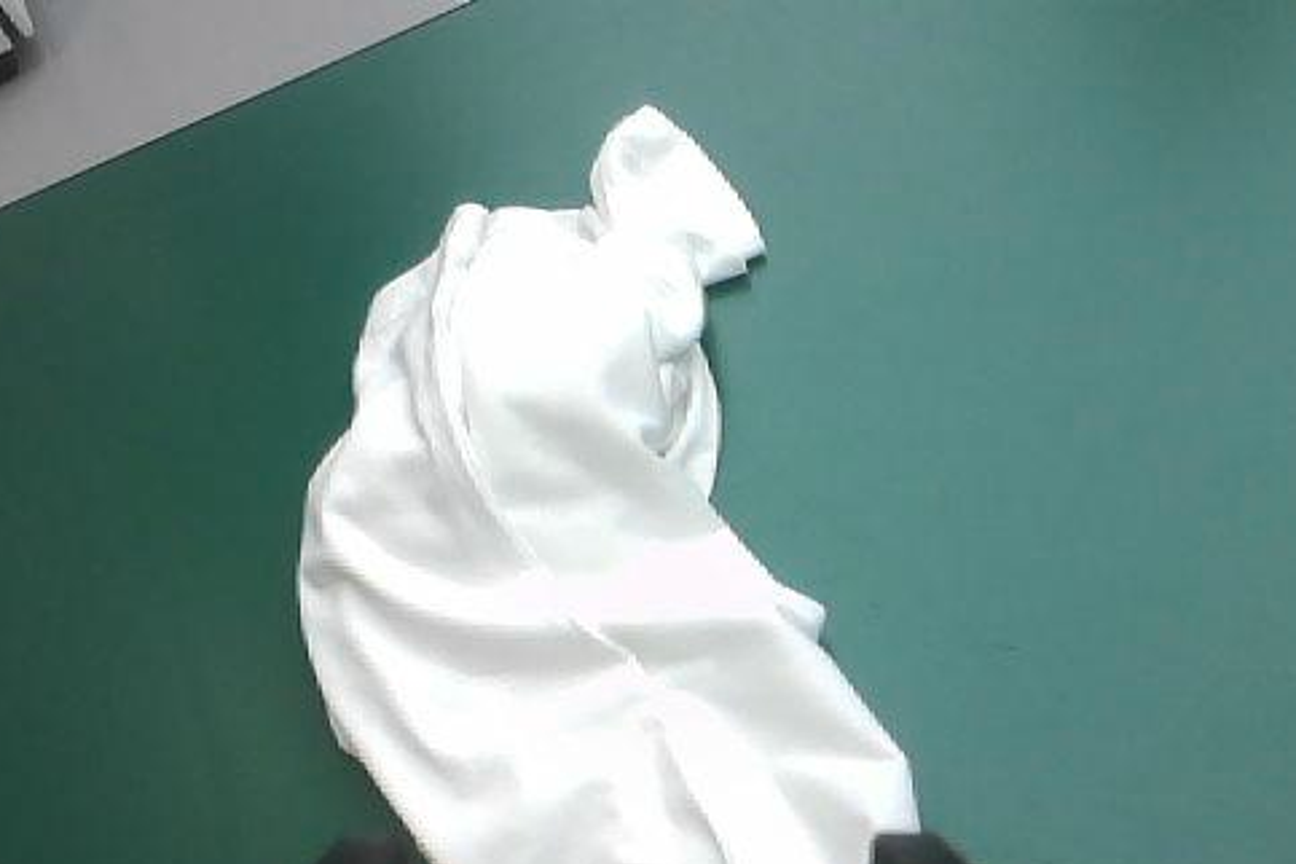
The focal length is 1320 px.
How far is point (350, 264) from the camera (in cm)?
61.9
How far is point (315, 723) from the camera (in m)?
0.510
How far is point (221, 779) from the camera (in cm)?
51.0
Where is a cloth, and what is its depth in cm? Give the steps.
Pixel: (599, 712)
Opposite edges: (392, 802), (840, 679)
Apparent span = √((840 - 392)² + (802 - 679)²) = 465 px
Physical span ≈ 16.3 cm
Depth = focal length × physical span / apparent span = 1320 × 16.3 / 465 = 46.3 cm
